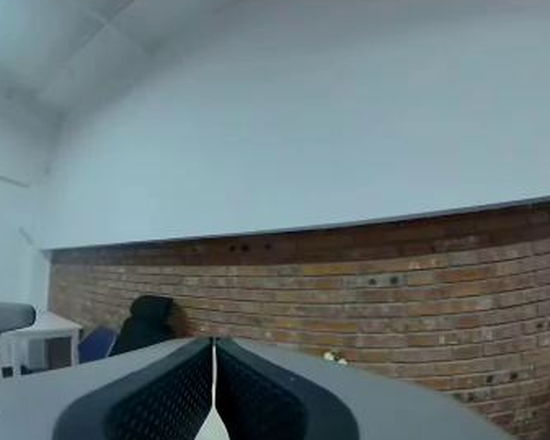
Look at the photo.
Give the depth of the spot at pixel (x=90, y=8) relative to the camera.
115.3 cm
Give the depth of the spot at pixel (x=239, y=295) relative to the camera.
116.1 cm
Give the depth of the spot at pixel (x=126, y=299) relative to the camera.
142.1 cm
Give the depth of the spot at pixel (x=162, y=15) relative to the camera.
141.5 cm
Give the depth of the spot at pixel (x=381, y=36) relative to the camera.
100.6 cm
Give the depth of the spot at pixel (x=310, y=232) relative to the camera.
110.8 cm
